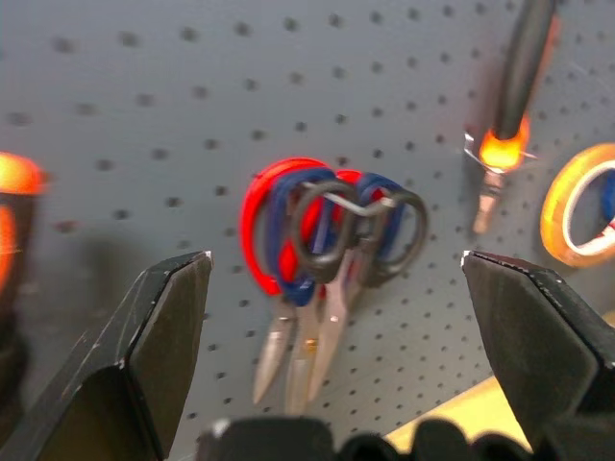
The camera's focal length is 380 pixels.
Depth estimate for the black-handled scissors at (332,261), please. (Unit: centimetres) About 20.3 centimetres.
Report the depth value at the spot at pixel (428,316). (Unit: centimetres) About 31.5 centimetres.
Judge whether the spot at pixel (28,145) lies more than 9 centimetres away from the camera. Yes.
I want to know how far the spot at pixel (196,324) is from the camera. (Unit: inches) About 3.7 inches.
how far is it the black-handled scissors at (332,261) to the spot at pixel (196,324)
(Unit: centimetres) About 11.6 centimetres.
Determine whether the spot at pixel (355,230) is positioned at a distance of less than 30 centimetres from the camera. Yes.
